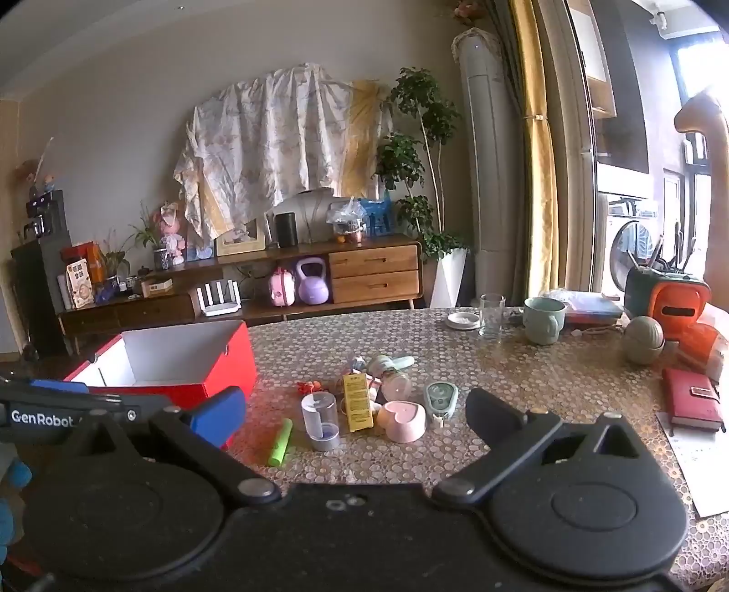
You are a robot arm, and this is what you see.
Q: Estimate the camera's range to the spot at (518, 356). Report lengths in meters. Roughly is fine. Answer in a sentence.
A: The distance from the camera to the spot at (518, 356) is 0.6 metres.
Q: In this image, which is closer: the spot at (242, 238) or the spot at (520, 400)? Answer in a sentence.
A: Between the spot at (242, 238) and the spot at (520, 400), the one more in the foreground is the spot at (520, 400).
Q: Which has the larger depth value, the spot at (260, 108) or the spot at (595, 190)? Answer in a sentence.
A: Between the spot at (595, 190) and the spot at (260, 108), the one that lies farther from the camera is the spot at (260, 108).
Q: Estimate the real-world distance between the spot at (359, 35) and the spot at (520, 400). Report lengths in meters. Roughly is fine. Answer in a sentence.
A: The estimated distance from the spot at (520, 400) to the spot at (359, 35) is 2.2 metres.
Q: Guess how far the spot at (359, 35) is from the lens. Report lengths in meters. Roughly is fine. Answer in a sentence.
A: The spot at (359, 35) appears at a camera distance of 1.6 metres.
